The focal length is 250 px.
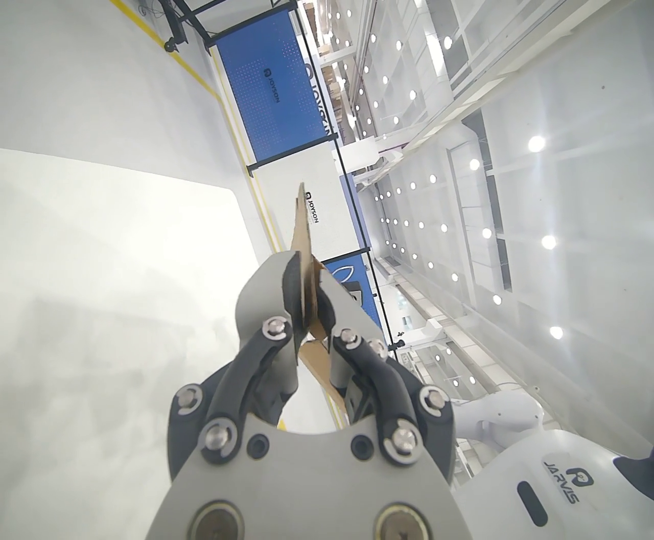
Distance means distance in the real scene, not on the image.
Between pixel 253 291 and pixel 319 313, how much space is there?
0.103 feet

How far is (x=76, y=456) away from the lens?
0.605 feet

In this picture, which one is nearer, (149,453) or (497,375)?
(149,453)

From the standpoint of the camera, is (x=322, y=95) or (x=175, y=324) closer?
(x=175, y=324)

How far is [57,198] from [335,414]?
423.0 cm

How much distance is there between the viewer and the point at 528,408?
51.0 cm

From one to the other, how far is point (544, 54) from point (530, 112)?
0.72m

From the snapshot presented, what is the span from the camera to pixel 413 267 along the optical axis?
758.2 cm

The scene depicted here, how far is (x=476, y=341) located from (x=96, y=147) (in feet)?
23.41

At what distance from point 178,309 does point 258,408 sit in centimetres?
34.8

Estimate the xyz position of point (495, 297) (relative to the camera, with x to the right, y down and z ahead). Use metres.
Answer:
(3.923, 0.494, 5.093)

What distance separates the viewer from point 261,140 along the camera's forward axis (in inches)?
118.45

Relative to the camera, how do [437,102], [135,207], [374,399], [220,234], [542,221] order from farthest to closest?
[437,102], [542,221], [220,234], [135,207], [374,399]

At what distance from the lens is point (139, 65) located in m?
1.42

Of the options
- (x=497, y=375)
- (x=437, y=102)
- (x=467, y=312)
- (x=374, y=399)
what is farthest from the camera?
(x=467, y=312)

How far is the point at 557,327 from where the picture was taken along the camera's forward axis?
3.84m

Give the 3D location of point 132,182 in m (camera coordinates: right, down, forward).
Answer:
(-0.255, -0.130, 0.334)

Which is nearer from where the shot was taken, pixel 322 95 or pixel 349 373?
pixel 349 373

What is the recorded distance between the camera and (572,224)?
3207mm

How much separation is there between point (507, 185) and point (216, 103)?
4.66 metres

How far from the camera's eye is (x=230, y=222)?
638mm

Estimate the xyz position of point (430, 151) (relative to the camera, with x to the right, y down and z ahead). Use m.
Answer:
(2.742, -2.860, 5.563)

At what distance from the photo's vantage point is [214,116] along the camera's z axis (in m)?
2.46
